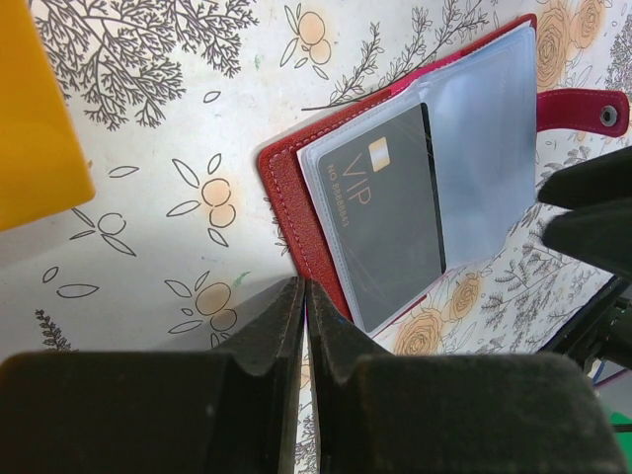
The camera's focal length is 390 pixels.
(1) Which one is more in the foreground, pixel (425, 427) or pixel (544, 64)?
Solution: pixel (425, 427)
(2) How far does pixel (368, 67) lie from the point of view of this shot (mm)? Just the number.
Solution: 141
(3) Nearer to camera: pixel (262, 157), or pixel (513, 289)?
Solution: pixel (262, 157)
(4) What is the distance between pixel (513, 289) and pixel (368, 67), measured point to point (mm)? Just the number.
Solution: 194
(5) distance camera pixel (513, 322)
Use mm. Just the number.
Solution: 277
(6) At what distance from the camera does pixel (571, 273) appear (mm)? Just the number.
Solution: 314
